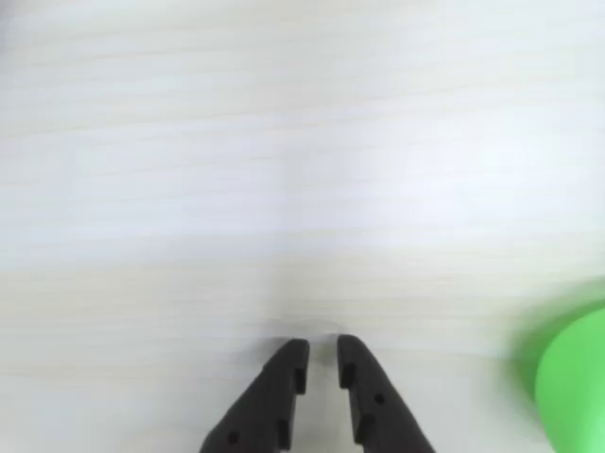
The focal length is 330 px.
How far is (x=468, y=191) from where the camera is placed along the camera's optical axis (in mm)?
132

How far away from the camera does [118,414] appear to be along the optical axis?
0.493 ft

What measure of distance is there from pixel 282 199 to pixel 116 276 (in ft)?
0.27

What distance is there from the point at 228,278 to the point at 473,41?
13.9 centimetres

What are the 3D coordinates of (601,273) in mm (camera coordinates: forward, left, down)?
(126, -128, 10)

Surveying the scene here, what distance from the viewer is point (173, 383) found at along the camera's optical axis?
14.7cm

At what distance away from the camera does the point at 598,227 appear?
126 mm

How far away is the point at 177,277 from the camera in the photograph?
0.15 m

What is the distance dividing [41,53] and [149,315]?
0.13m

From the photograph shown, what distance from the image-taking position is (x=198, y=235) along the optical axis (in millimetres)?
145

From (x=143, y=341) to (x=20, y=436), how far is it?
0.266 ft

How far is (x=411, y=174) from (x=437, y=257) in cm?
3.6

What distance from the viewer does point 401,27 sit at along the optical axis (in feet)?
0.44

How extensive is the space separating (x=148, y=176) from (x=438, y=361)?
146 mm

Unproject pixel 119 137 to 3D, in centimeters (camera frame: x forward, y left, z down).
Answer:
(14.7, 7.0, -5.0)

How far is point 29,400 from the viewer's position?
15.5cm

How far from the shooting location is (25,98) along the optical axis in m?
0.15

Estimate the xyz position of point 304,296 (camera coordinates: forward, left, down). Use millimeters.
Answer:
(140, -12, 21)
